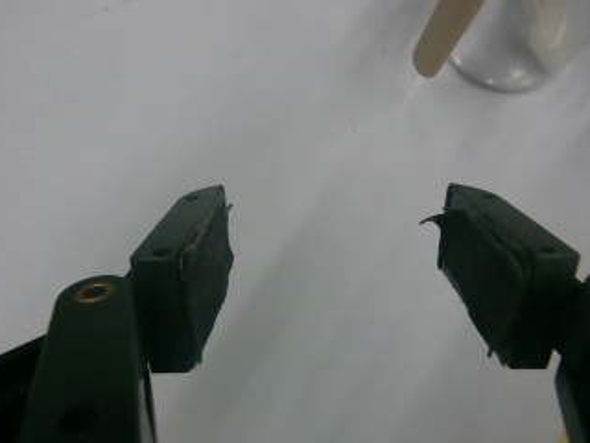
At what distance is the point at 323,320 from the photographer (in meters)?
0.192

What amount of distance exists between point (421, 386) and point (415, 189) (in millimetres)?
98

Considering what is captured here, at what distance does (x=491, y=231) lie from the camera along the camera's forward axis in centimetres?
8.4

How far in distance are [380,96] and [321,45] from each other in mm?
47

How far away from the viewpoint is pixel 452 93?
0.227 metres

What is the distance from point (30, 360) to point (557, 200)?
237mm

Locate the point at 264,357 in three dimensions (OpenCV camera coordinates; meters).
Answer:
(-0.014, 0.063, 0.187)

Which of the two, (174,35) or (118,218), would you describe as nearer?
(118,218)

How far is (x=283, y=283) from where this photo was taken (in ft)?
0.645

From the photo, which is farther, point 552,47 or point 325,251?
point 552,47

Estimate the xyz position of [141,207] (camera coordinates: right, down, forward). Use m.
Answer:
(-0.078, -0.007, 0.206)

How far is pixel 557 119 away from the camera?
0.223m

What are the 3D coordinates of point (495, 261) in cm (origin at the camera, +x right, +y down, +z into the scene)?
(4.1, 0.8, 8.1)

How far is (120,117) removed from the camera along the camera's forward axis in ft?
0.719

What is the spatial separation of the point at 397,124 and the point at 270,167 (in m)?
0.075

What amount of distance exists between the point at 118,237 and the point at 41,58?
117 millimetres

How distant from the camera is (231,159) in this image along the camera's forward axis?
0.214 metres

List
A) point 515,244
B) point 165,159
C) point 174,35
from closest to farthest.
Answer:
1. point 515,244
2. point 165,159
3. point 174,35

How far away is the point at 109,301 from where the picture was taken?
70 mm

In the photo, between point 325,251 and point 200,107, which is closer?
point 325,251

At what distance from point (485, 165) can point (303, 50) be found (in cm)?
12.2

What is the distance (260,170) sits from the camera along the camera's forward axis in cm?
21.2

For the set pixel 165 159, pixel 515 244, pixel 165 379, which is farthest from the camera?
pixel 165 159
